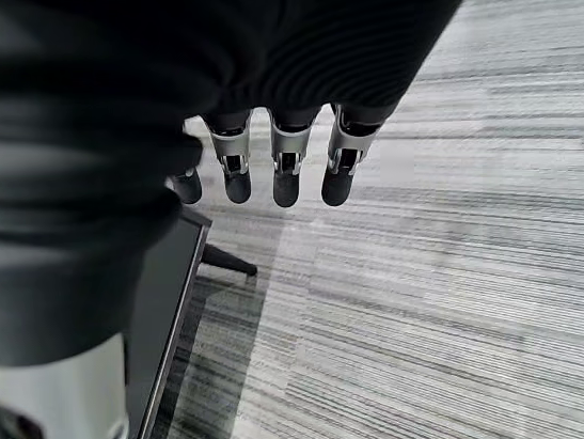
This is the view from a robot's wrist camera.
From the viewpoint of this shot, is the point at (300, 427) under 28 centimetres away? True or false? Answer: false
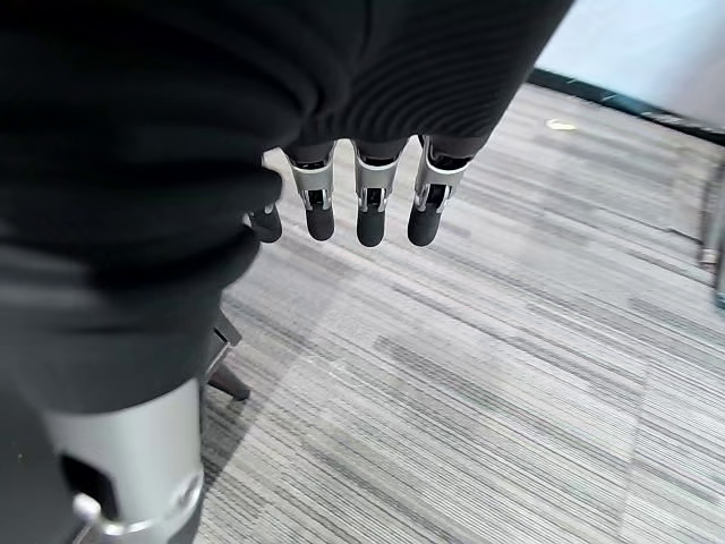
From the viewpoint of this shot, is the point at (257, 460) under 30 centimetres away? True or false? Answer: false
